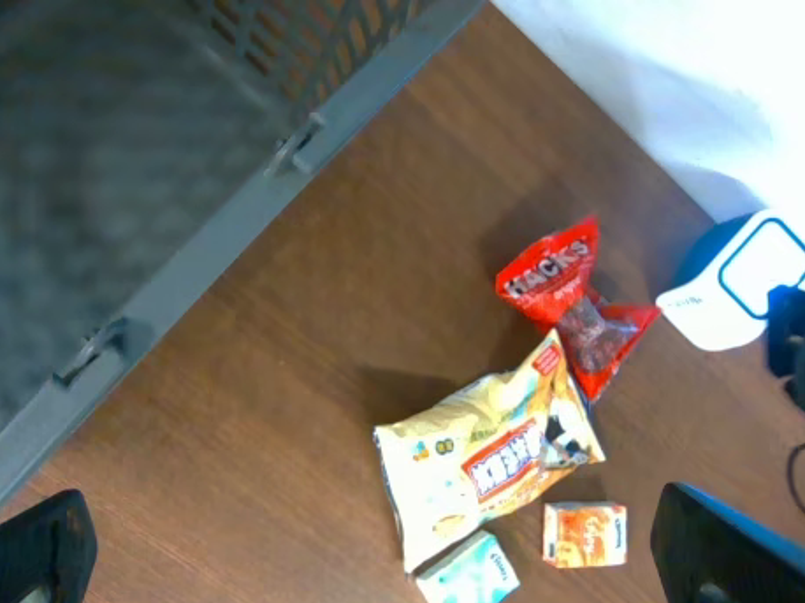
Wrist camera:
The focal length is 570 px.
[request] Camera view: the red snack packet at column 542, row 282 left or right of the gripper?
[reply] Right for the red snack packet at column 542, row 282.
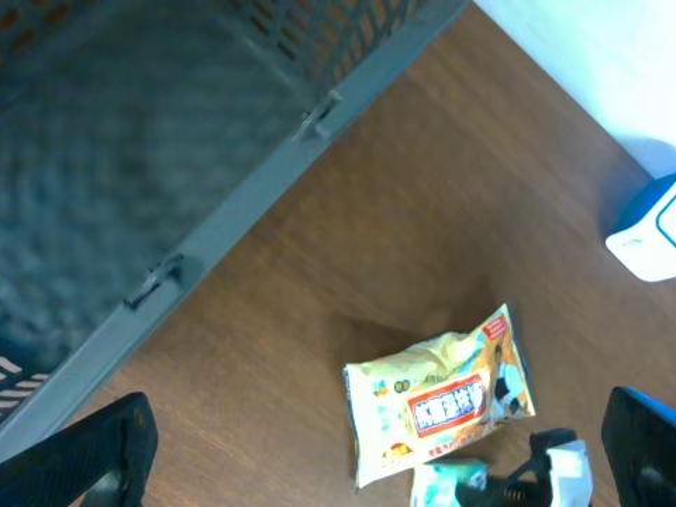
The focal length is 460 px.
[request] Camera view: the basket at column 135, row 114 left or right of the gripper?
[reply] Left for the basket.
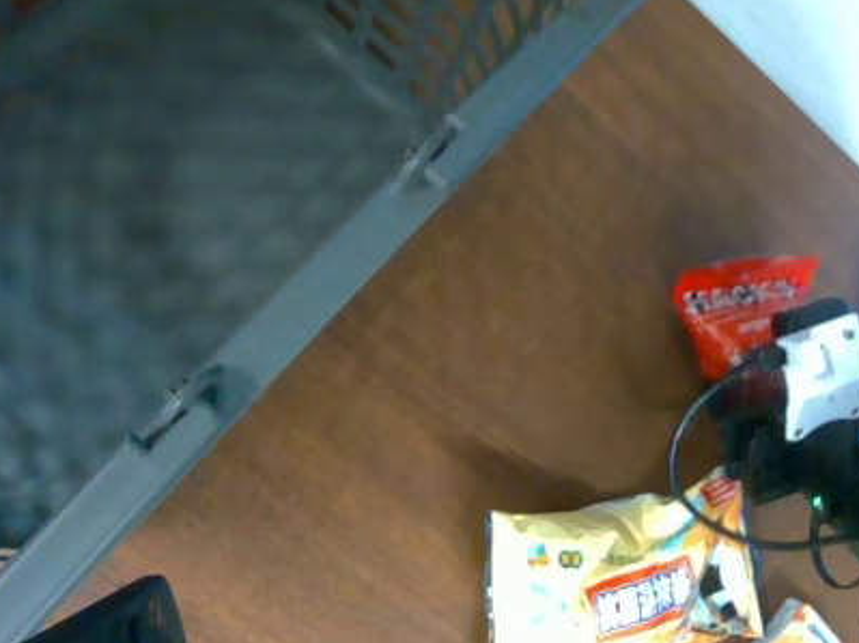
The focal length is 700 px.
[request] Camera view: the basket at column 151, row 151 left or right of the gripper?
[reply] Left for the basket.
